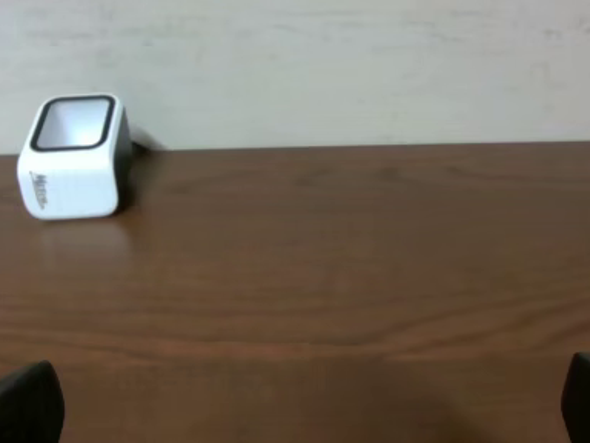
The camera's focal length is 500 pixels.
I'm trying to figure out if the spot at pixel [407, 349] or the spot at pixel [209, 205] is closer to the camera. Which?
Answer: spot at pixel [407, 349]
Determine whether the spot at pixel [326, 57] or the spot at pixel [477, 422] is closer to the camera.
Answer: spot at pixel [477, 422]
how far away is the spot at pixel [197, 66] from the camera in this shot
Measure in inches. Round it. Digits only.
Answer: 21
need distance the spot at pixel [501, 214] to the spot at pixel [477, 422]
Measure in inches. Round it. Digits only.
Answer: 10
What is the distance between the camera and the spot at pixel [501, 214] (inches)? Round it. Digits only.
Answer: 18
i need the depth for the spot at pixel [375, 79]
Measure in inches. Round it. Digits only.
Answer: 22
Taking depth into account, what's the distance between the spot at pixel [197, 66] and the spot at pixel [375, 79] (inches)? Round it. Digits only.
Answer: 8
